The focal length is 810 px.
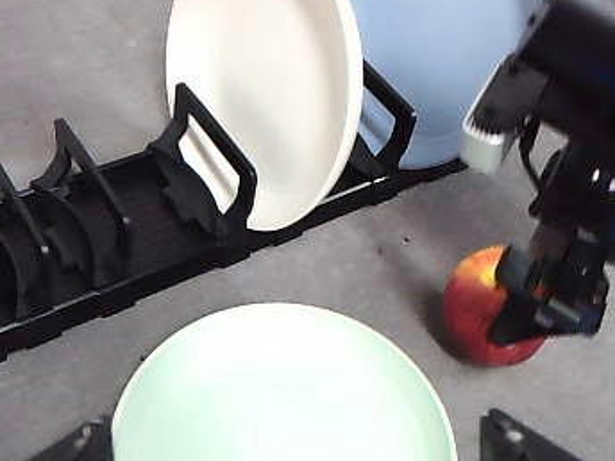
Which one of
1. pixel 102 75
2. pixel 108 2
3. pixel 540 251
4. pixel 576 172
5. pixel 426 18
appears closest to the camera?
pixel 576 172

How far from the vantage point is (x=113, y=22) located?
73.8 cm

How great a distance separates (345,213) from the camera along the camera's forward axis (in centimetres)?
61.9

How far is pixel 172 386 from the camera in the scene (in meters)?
0.49

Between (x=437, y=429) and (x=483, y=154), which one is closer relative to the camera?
(x=483, y=154)

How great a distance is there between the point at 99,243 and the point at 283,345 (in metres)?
0.14

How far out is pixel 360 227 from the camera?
613 millimetres

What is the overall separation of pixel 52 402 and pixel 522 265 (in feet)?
0.96

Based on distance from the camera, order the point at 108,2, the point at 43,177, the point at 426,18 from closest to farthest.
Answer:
the point at 43,177, the point at 426,18, the point at 108,2

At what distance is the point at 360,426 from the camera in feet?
1.61

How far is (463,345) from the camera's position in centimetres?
53.2

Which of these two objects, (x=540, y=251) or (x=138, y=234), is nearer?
(x=540, y=251)

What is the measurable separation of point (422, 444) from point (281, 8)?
295 millimetres

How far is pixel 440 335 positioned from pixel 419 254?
0.07m

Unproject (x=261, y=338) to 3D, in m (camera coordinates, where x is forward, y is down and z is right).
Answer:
(0.517, 0.070, -0.029)

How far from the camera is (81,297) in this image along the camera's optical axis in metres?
0.52

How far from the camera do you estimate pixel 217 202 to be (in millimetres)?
580

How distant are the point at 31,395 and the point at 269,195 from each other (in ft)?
0.66

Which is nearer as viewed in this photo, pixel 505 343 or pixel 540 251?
pixel 540 251

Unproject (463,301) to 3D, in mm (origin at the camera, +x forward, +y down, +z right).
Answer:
(520, 45, 100)

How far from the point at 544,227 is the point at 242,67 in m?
0.25

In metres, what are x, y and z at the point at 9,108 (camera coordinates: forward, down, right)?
(0.651, -0.097, -0.236)

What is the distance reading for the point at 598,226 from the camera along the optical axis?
43.0cm
